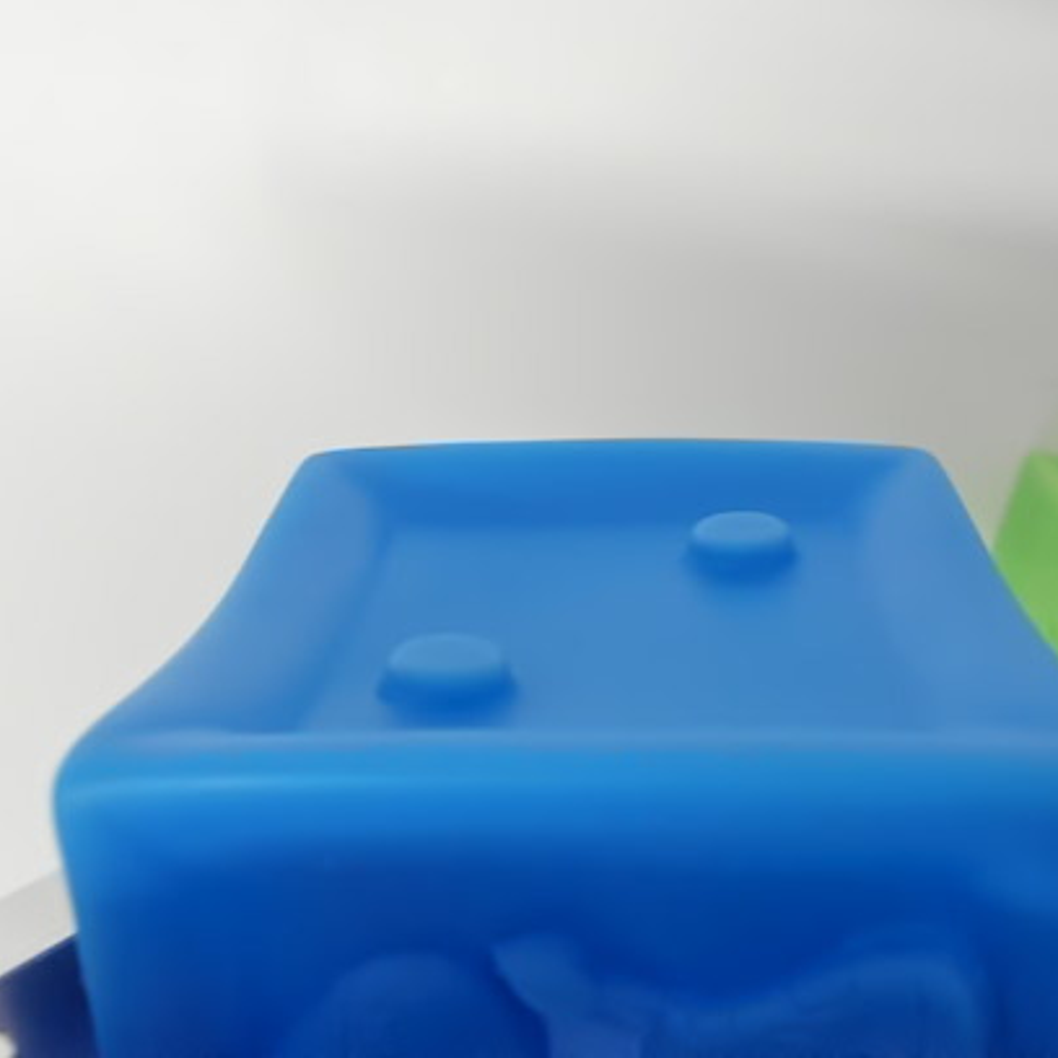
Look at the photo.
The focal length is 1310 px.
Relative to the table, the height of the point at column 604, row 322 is 0 cm.
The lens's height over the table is 23 cm.
